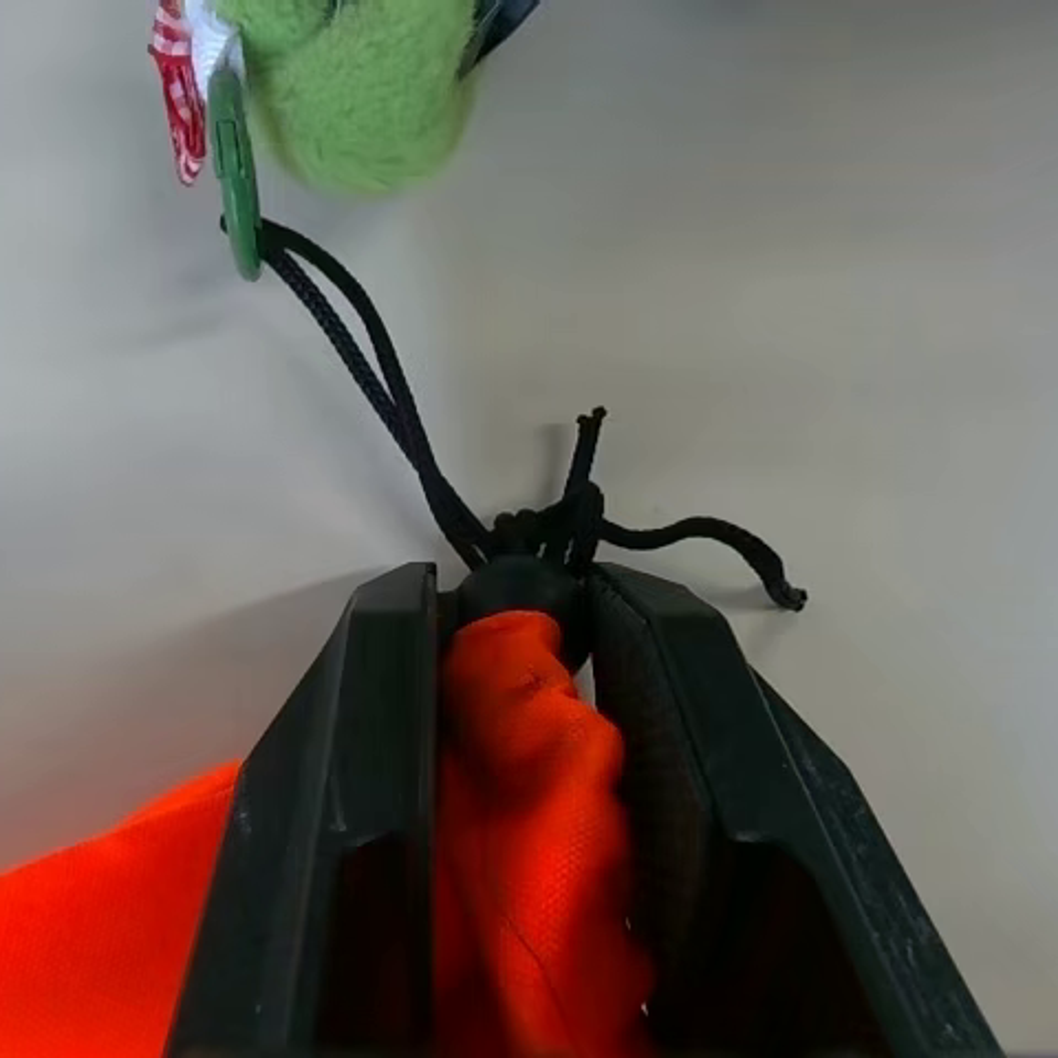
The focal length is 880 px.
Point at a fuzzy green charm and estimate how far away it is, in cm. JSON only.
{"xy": [362, 100], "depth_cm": 10.3}
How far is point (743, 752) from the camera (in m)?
0.063
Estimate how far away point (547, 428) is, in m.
0.117
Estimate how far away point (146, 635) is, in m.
0.108
